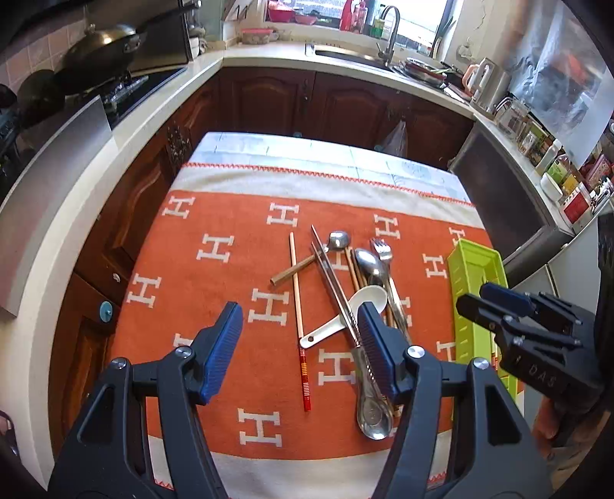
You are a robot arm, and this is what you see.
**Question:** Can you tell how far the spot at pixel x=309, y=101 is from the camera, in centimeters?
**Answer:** Estimated at 79.9 cm.

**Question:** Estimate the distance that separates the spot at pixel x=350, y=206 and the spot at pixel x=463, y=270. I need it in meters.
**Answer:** Around 0.219 m, point to point.

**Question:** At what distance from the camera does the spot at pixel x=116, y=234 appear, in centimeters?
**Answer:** Around 33.3 cm.

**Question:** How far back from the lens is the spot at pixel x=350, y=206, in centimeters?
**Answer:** 39.7 cm.

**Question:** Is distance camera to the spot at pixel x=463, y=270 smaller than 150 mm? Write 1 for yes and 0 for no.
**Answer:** 0

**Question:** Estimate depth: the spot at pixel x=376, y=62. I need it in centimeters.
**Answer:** Around 89.2 cm.

